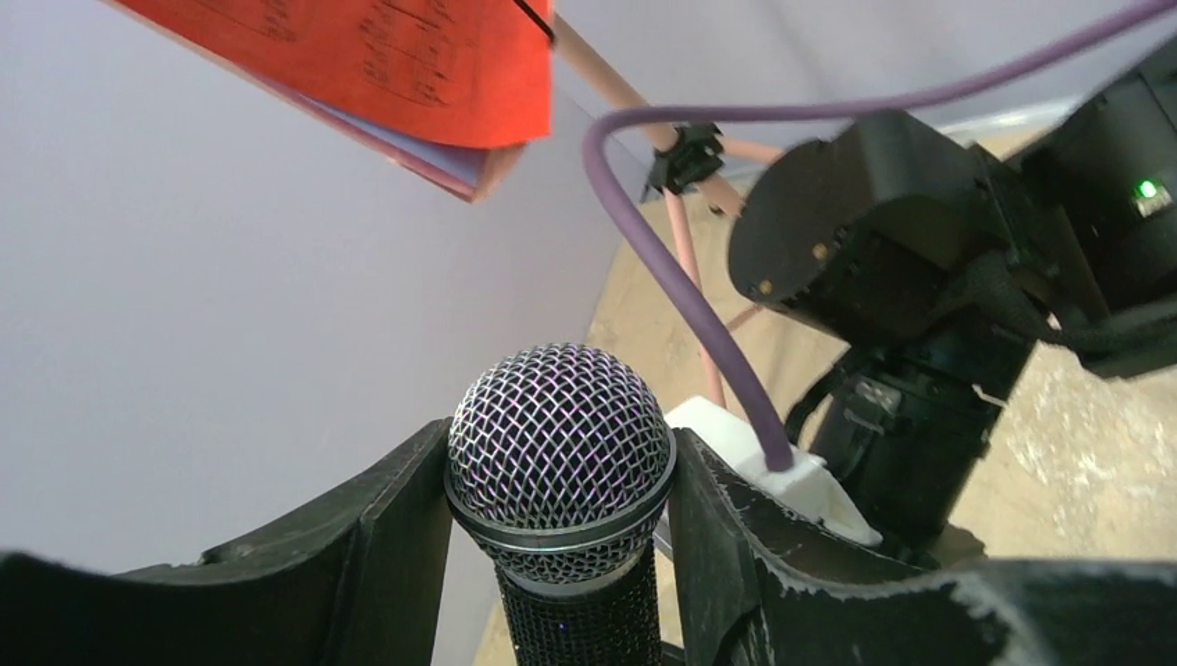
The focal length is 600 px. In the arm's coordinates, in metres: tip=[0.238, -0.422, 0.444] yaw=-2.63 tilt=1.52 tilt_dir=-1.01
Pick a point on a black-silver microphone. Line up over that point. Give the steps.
Black-silver microphone: pixel (561, 440)
Where the gripper would land: (566, 434)
Gap right in the picture ≈ 0.018 m
Gap up in the picture ≈ -0.015 m
Picture right, in the arm's axes = (cos(yaw), sin(yaw)) = (cos(-2.63), sin(-2.63)) = (-0.872, -0.490)
Picture up, in the arm's axes = (-sin(yaw), cos(yaw)) = (0.490, -0.872)
Move = gap right * picture right + gap up * picture up = 0.018 * (-0.872, -0.490) + (-0.015) * (0.490, -0.872) = (-0.023, 0.004) m
Target = tip + move = (0.238, -0.422) + (-0.023, 0.004) = (0.215, -0.418) m
Length of the move = sqrt((-0.023)^2 + 0.004^2) = 0.023 m
Lined up before the move (within 0.02 m)? 0.023 >= 0.02, so no
